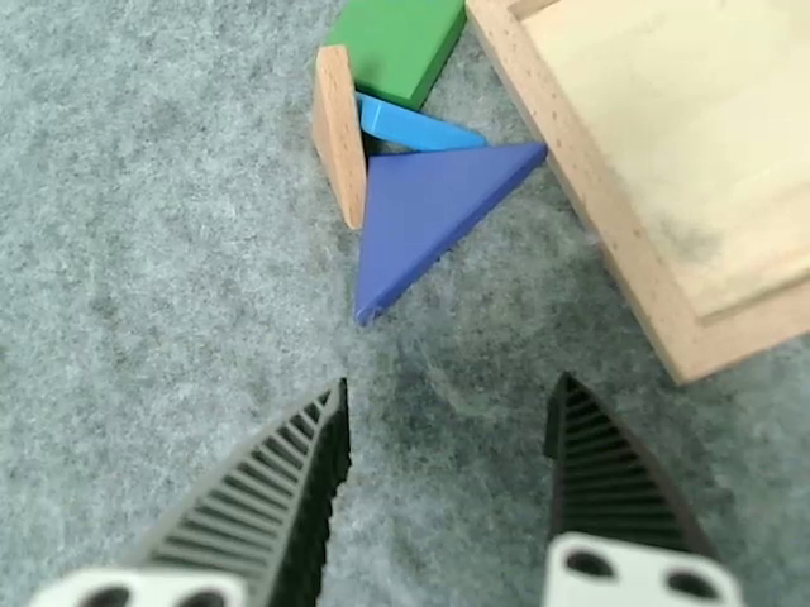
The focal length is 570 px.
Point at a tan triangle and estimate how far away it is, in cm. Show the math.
Position in the image: (336, 123)
Endpoints: (323, 47), (350, 228)
Span in the image = sqrt((350 - 323)^2 + (228 - 47)^2) = 183 px
Physical span: about 4.3 cm
Distance from the camera = focal length * physical span / span in the image = 570 * 4.3 / 183 = 13.4 cm
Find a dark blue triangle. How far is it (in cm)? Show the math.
Position in the image: (428, 196)
Endpoints: (378, 155), (457, 239)
Span in the image = sqrt((457 - 378)^2 + (239 - 155)^2) = 115 px
Physical span: about 3.0 cm
Distance from the camera = focal length * physical span / span in the image = 570 * 3.0 / 115 = 14.9 cm
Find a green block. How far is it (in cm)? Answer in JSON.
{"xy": [400, 41], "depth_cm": 15.2}
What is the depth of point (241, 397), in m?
0.15
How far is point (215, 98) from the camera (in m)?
0.17
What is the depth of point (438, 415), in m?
0.13
